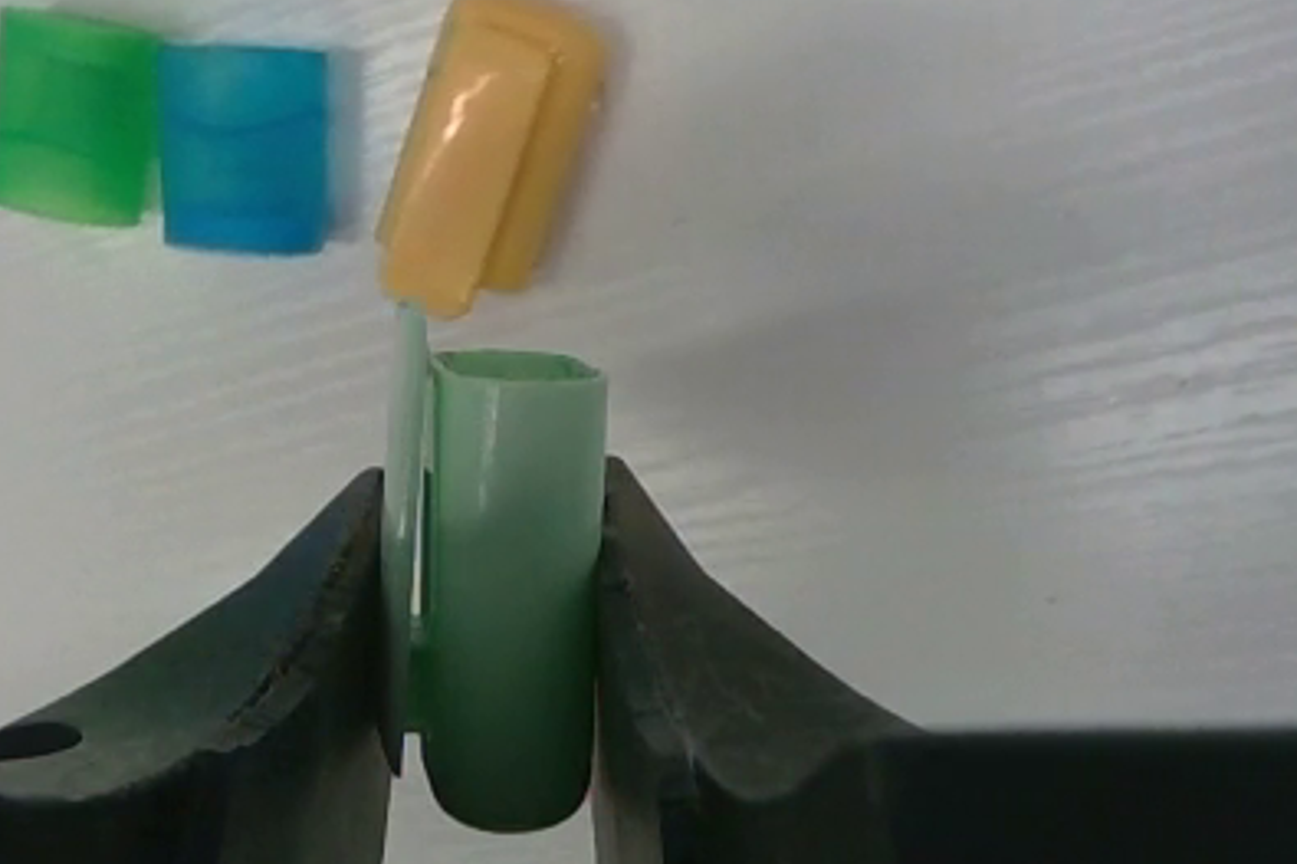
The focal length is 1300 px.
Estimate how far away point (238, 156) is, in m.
0.192
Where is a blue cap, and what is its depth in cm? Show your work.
Location: (244, 110)
Edges: (244, 47), (244, 251)
Size in pixels = 251 - 47 = 204 px
Real size ≈ 3.0 cm
Distance = focal length · real size / size in pixels = 1300 · 3.0 / 204 = 19.1 cm
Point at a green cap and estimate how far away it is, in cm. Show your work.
Location: (67, 142)
Edges: (62, 219), (82, 16)
Size in pixels = √((82 - 62)² + (219 - 16)²) = 204 px
Real size ≈ 3.1 cm
Distance = focal length · real size / size in pixels = 1300 · 3.1 / 204 = 19.8 cm
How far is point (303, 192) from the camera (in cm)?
19.4
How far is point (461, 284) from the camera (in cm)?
18.3
